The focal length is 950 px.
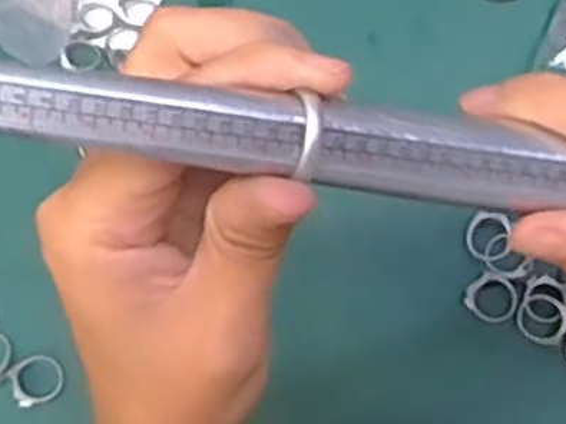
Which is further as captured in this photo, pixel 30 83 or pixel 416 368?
pixel 416 368

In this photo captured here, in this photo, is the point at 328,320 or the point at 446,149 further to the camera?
the point at 328,320

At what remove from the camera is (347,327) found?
45.3 cm

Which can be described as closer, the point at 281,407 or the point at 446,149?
the point at 446,149

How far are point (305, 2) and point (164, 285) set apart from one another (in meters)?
0.337

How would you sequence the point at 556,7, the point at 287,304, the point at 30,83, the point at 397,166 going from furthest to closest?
the point at 556,7 > the point at 287,304 > the point at 397,166 > the point at 30,83

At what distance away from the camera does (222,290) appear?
217 millimetres

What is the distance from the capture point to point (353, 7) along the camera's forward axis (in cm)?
52.8

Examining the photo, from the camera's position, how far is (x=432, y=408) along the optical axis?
45.8 cm

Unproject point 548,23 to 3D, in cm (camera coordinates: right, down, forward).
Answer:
(14.3, -10.2, 51.5)

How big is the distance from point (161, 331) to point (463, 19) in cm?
35.9

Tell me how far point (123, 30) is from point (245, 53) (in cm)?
33.5

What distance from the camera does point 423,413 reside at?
0.459 meters

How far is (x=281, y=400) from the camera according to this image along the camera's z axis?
0.454 meters

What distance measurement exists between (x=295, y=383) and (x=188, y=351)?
9.59 inches

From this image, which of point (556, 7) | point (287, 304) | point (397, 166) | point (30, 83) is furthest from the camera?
point (556, 7)

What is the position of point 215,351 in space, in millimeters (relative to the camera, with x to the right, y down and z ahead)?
(-15, 32, 217)

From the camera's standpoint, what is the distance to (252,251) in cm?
21.5

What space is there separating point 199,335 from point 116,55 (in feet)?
1.069

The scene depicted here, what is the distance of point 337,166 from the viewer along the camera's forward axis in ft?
0.668

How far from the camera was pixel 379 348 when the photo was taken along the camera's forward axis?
0.455 meters

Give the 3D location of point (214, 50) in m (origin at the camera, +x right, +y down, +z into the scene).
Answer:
(-0.016, -0.037, 0.216)

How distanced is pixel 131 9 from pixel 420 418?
26.7cm
